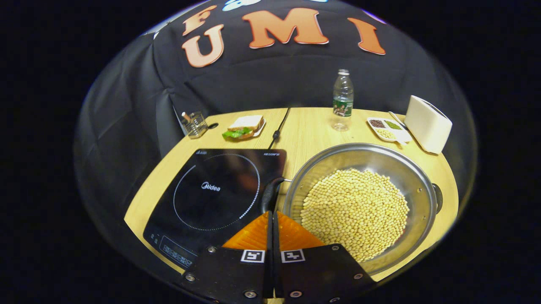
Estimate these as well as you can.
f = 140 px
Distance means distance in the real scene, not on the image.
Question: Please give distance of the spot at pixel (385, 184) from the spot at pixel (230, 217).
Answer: The estimated distance from the spot at pixel (230, 217) to the spot at pixel (385, 184) is 11.3 in.

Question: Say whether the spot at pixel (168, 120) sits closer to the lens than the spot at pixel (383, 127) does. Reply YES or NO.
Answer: NO

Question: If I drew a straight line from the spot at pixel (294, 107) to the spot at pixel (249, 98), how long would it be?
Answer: The segment joining the spot at pixel (294, 107) and the spot at pixel (249, 98) has a length of 9.4 in.

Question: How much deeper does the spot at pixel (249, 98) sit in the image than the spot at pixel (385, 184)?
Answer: The additional distance from the camera to the spot at pixel (249, 98), beyond the spot at pixel (385, 184), is 17.3 in.

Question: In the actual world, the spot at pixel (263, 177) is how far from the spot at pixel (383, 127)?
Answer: Straight-line distance, the spot at pixel (263, 177) to the spot at pixel (383, 127): 16.9 in.

